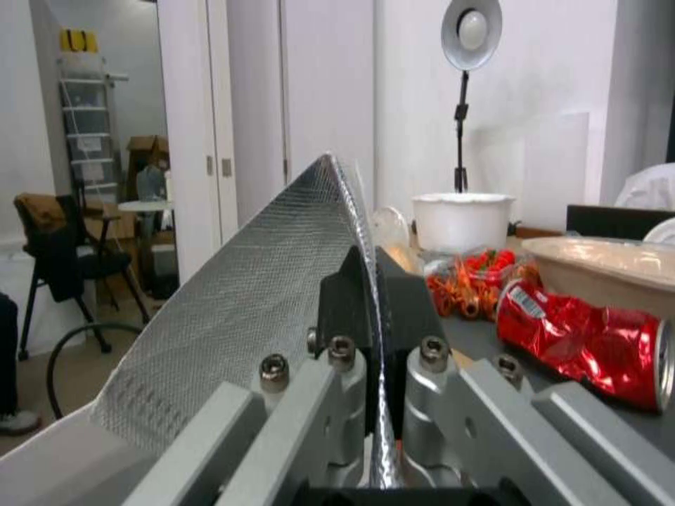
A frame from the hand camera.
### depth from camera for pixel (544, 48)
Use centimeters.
About 86.6 cm from the camera.

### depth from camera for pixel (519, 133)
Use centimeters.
About 94.8 cm from the camera.

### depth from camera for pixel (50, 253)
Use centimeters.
About 191.6 cm from the camera.

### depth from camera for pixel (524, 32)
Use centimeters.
About 91.0 cm from the camera.

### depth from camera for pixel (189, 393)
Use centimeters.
About 17.4 cm from the camera.

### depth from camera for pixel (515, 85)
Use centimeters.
About 94.6 cm from the camera.

